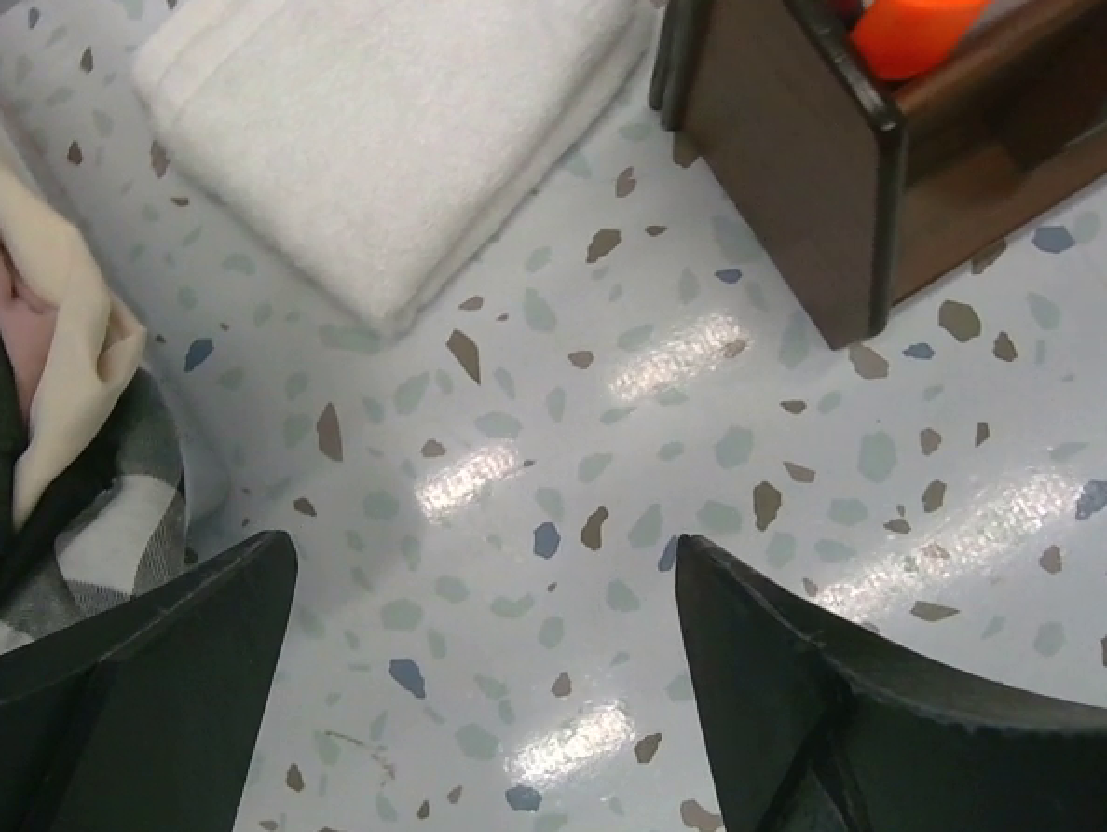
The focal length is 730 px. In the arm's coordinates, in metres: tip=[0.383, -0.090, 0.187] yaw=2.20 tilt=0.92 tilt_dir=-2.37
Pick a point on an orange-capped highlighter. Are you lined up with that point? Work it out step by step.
Orange-capped highlighter: at (923, 12)
Spot straight below the gripper: (570, 508)
Offset right in the picture ≈ 0.097 m
Offset up in the picture ≈ 0.121 m
Picture right, in the arm's axes = (cos(yaw), sin(yaw)) = (cos(2.20), sin(2.20)) = (-0.589, 0.808)
Picture up, in the arm's axes = (-sin(yaw), cos(yaw)) = (-0.808, -0.589)
Move = offset right × picture right + offset up × picture up = 0.097 × (-0.589, 0.808) + 0.121 × (-0.808, -0.589) = (-0.155, 0.007) m
Goal = tip + move = (0.383, -0.090) + (-0.155, 0.007) = (0.228, -0.083) m
Length of the move = √((-0.155)² + 0.007²) = 0.155 m
Lined up (within 0.02 m)? 0.155 ≥ 0.02, so no
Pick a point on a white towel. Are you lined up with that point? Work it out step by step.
White towel: at (375, 114)
Spot straight below the gripper: (570, 508)
Offset right in the picture ≈ -0.079 m
Offset up in the picture ≈ 0.168 m
Picture right, in the arm's axes = (cos(yaw), sin(yaw)) = (cos(2.20), sin(2.20)) = (-0.589, 0.808)
Picture up, in the arm's axes = (-sin(yaw), cos(yaw)) = (-0.808, -0.589)
Move = offset right × picture right + offset up × picture up = -0.079 × (-0.589, 0.808) + 0.168 × (-0.808, -0.589) = (-0.089, -0.163) m
Goal = tip + move = (0.383, -0.090) + (-0.089, -0.163) = (0.294, -0.253) m
Length of the move = √((-0.089)² + (-0.163)²) = 0.186 m
Lined up (within 0.02 m)? 0.186 ≥ 0.02, so no
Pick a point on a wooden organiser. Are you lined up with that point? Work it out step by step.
Wooden organiser: at (873, 187)
Spot straight below the gripper: (570, 508)
Offset right in the picture ≈ 0.095 m
Offset up in the picture ≈ 0.094 m
Picture right, in the arm's axes = (cos(yaw), sin(yaw)) = (cos(2.20), sin(2.20)) = (-0.589, 0.808)
Picture up, in the arm's axes = (-sin(yaw), cos(yaw)) = (-0.808, -0.589)
Move = offset right × picture right + offset up × picture up = 0.095 × (-0.589, 0.808) + 0.094 × (-0.808, -0.589) = (-0.132, 0.021) m
Goal = tip + move = (0.383, -0.090) + (-0.132, 0.021) = (0.251, -0.069) m
Length of the move = √((-0.132)² + 0.021²) = 0.134 m
Lined up (within 0.02 m)? 0.134 ≥ 0.02, so no
